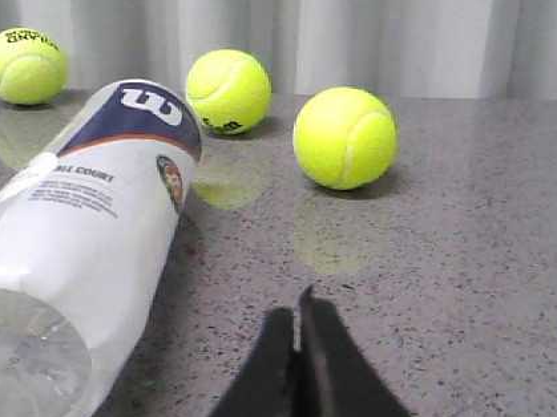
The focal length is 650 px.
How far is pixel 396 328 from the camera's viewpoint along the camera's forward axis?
11.47 inches

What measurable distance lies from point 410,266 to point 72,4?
0.436 m

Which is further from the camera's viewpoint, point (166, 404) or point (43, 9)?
point (43, 9)

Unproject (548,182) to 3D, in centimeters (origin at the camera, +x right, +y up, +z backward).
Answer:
(18.8, 1.8, -45.4)

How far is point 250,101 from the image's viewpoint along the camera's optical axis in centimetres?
50.6

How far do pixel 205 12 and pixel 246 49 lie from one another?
0.055 m

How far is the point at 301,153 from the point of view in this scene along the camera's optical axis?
1.364 ft

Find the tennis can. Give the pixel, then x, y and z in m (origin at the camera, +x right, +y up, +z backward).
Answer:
[69,249], at (-0.068, -0.013, -0.217)

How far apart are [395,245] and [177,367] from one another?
0.150 m

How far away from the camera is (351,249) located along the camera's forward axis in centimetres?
35.9

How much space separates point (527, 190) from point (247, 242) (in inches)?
7.98

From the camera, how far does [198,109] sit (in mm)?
505

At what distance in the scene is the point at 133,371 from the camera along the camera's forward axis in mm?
263

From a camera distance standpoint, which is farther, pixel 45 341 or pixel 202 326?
pixel 202 326

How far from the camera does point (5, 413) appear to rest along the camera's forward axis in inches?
8.80

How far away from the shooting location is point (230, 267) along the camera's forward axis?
1.102ft

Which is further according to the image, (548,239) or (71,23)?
(71,23)

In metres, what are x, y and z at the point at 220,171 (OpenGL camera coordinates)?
(-0.041, 0.025, -0.454)
